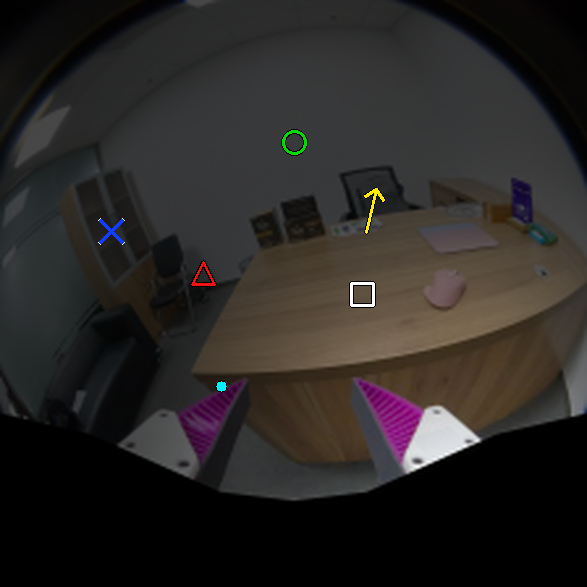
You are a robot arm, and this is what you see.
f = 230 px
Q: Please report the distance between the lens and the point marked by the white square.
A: 0.50 meters
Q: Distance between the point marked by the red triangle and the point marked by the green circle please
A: 1.72 meters
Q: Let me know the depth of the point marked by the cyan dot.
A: 0.45 meters
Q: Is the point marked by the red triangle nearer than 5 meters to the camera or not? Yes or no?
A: Yes
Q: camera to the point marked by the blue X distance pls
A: 1.58 meters
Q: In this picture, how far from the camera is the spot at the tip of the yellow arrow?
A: 1.38 meters
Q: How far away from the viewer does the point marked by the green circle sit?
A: 1.68 meters
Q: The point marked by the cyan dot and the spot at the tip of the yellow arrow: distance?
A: 1.48 meters
